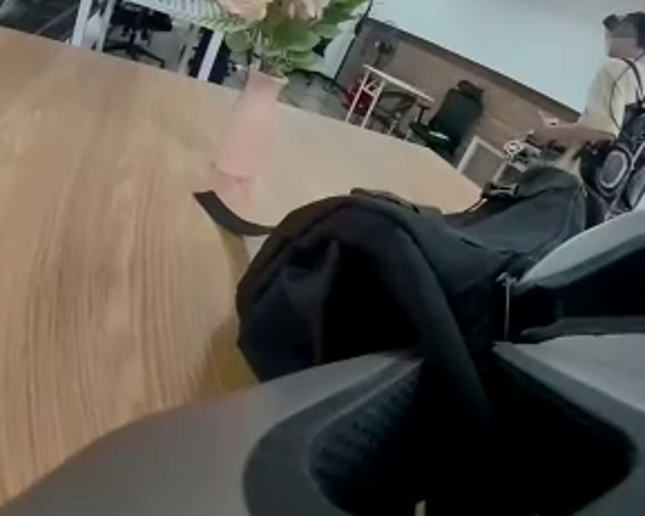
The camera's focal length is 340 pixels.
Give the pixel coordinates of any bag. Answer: 411,287
